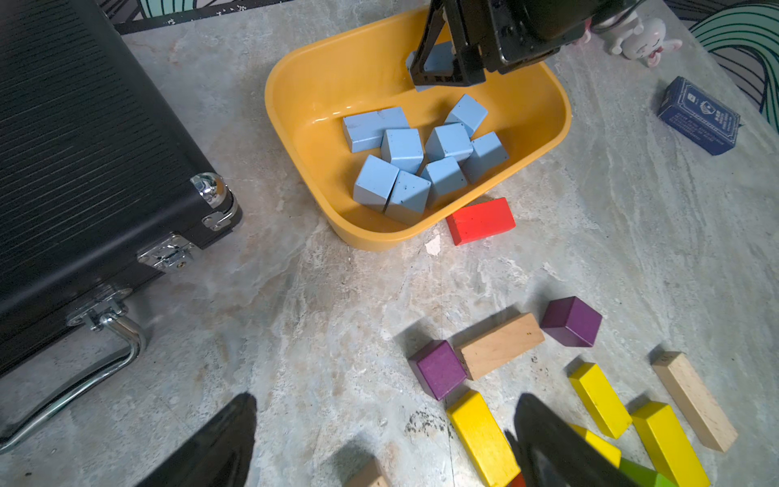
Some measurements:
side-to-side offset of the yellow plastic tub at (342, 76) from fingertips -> That's 39 millimeters left.
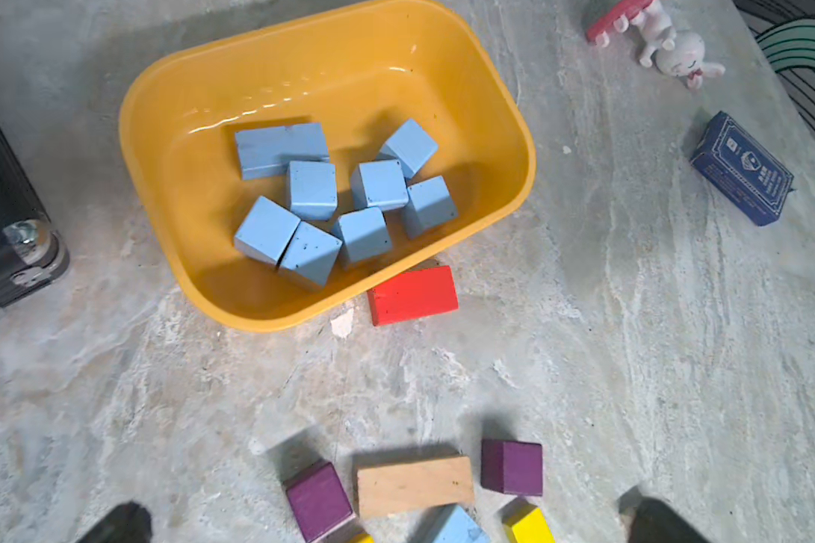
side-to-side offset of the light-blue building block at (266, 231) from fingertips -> That's 76 millimeters left.
